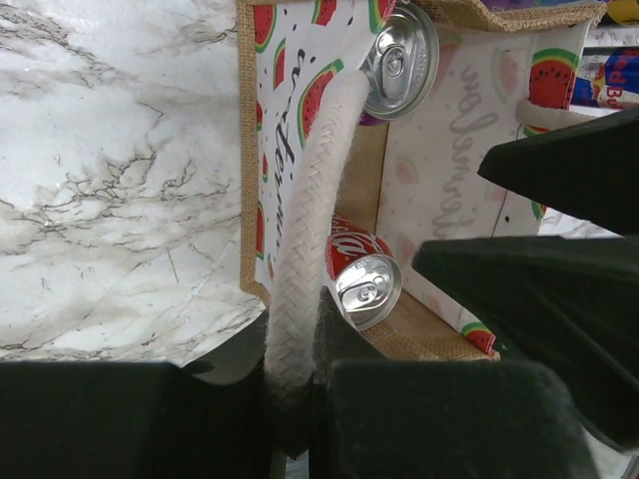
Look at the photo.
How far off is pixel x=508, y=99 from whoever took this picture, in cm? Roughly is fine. 23 centimeters.
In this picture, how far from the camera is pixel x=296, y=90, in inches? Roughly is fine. 7 inches.
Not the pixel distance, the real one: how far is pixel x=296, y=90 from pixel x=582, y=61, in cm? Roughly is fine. 31 centimeters.
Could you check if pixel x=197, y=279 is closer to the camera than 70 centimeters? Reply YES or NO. YES.
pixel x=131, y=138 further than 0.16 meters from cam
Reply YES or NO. YES.
